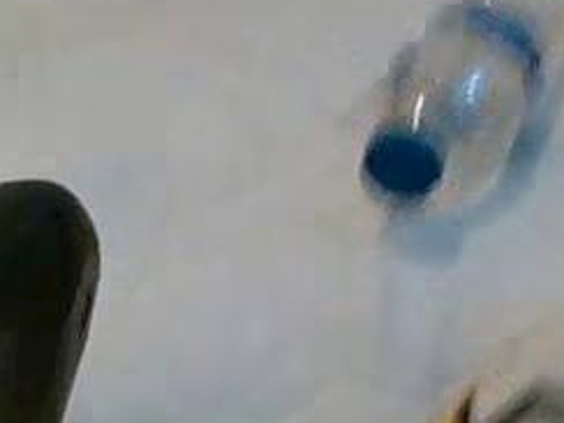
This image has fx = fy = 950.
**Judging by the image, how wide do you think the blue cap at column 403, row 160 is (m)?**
Approximately 0.030 m.

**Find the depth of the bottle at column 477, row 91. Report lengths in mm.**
Approximately 400 mm.

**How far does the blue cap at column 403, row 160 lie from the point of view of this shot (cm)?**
Approximately 35.7 cm.

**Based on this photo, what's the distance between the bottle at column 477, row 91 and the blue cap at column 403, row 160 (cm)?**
Approximately 6.3 cm.

